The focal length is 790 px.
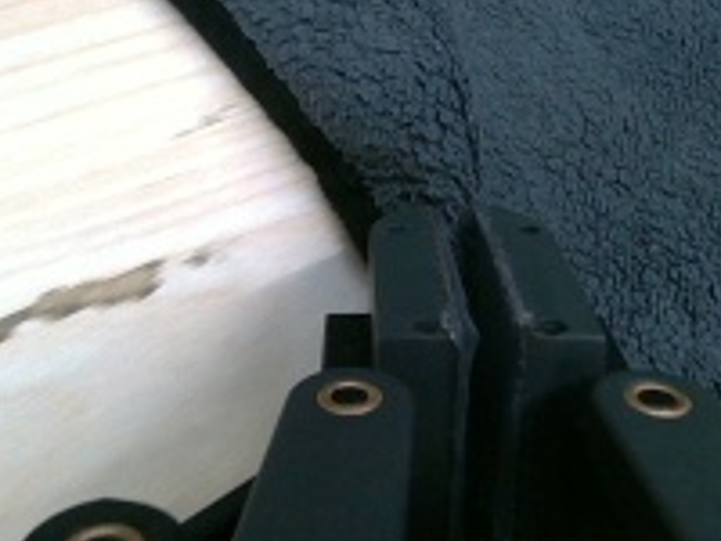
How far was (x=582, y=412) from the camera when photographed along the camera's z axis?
0.239ft

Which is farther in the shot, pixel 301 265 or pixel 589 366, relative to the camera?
pixel 301 265

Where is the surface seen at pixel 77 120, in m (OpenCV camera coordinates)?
(-0.046, -0.024, 0.127)

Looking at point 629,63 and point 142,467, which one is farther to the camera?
point 629,63

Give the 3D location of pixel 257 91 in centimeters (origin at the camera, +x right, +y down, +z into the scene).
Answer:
(-1.7, -2.9, 12.8)

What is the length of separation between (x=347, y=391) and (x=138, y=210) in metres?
0.061

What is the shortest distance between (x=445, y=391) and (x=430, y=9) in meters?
0.083

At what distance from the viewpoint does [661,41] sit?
15.1 cm

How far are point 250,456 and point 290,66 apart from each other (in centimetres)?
5.8

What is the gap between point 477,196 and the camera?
0.112 m

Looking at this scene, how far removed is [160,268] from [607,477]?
0.240ft

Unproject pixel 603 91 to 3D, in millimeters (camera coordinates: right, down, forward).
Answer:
(44, -32, 138)

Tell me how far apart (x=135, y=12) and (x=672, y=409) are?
0.369ft

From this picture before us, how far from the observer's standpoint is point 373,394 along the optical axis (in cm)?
7.2

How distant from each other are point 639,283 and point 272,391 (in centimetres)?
5.5

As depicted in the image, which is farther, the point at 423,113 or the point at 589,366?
the point at 423,113

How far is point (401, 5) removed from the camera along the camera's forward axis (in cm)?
13.5

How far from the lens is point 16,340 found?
110 mm

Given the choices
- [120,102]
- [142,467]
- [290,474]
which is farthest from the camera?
[120,102]

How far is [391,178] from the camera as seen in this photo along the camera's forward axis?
110 millimetres

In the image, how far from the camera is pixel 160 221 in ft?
0.395

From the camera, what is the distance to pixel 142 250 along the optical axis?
118 millimetres

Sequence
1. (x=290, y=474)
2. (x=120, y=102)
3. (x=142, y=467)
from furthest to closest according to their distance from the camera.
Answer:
(x=120, y=102) > (x=142, y=467) > (x=290, y=474)
